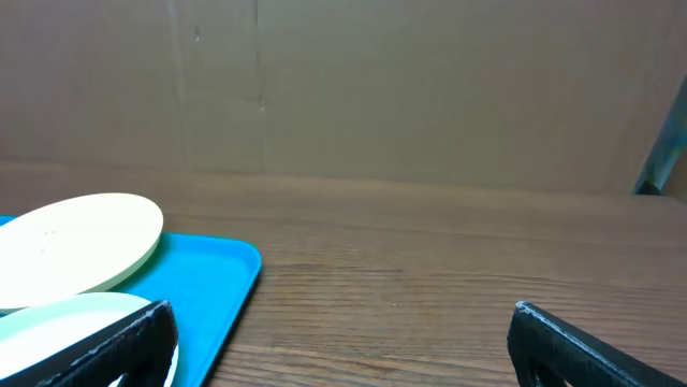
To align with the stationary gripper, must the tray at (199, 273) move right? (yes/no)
yes
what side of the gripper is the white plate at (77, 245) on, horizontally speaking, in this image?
left
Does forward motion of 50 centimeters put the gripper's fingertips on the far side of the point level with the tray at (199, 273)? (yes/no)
yes
